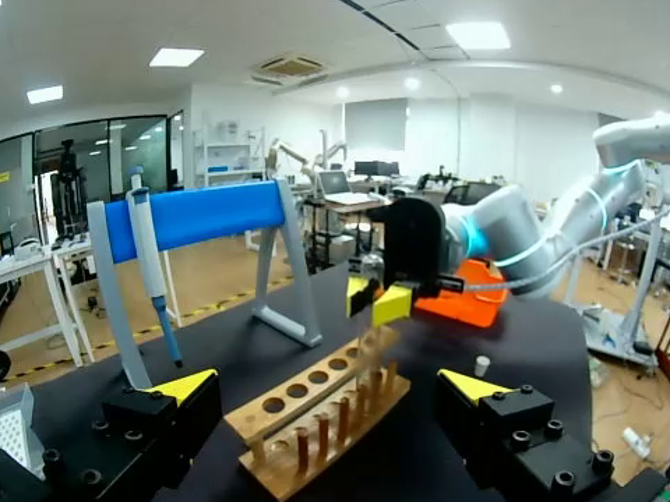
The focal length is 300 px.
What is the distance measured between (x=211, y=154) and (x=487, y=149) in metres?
4.652

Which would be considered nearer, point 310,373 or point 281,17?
point 310,373

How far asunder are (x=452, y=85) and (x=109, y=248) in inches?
200.74

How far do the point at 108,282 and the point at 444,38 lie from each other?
3.640 meters

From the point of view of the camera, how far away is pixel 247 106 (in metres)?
4.690

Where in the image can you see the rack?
(318, 427)

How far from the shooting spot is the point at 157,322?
187.6 cm

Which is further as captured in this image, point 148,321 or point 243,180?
point 243,180

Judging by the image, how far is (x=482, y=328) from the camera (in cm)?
53.3

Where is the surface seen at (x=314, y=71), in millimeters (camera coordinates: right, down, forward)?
(-292, -2803, 4013)

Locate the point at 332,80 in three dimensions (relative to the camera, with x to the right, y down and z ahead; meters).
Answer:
(-0.015, -2.745, 4.193)

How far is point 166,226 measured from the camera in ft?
1.022

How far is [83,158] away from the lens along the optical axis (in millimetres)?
3699

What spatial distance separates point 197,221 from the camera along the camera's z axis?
0.343 meters

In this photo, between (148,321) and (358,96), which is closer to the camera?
(148,321)

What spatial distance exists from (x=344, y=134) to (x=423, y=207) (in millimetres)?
6670

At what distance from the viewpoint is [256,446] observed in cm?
23.0

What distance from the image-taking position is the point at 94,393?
29.5 centimetres
